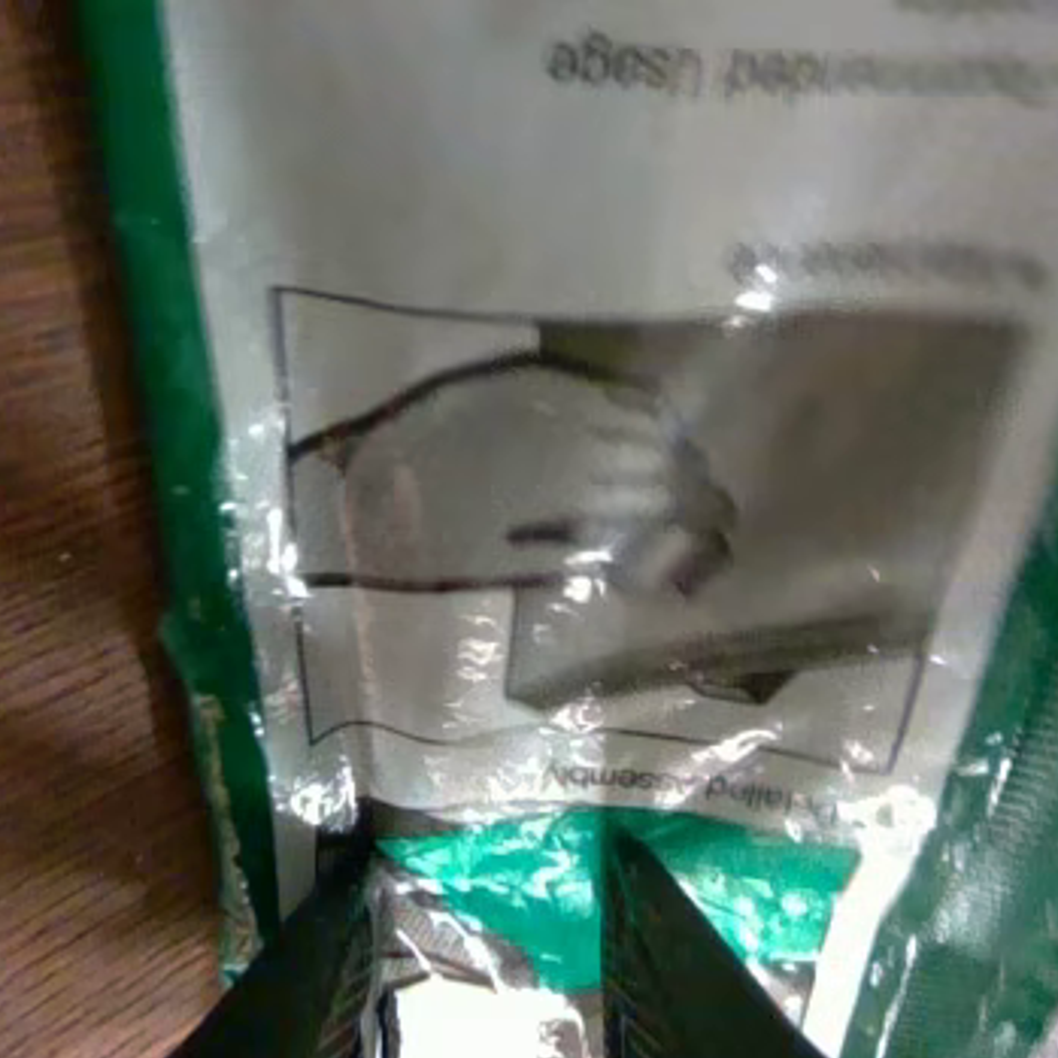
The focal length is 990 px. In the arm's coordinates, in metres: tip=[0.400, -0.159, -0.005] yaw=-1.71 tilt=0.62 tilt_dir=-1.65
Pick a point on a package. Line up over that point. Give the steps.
Package: pixel (783, 365)
Where the gripper would land: (467, 876)
Gap right in the image ≈ 0.024 m
Gap up in the image ≈ 0.051 m
Image right, in the arm's axes = (cos(yaw), sin(yaw)) = (cos(-1.71), sin(-1.71)) = (-0.139, -0.990)
Image up, in the arm's axes = (-sin(yaw), cos(yaw)) = (0.990, -0.139)
Move = gap right × image right + gap up × image up = 0.024 × (-0.139, -0.990) + 0.051 × (0.990, -0.139) = (0.047, -0.031) m
New position = tip + move = (0.400, -0.159) + (0.047, -0.031) = (0.447, -0.190) m
Length of the move = √(0.047² + (-0.031)²) = 0.056 m
Lined up before the move (within 0.02 m)? 0.056 ≥ 0.02, so no
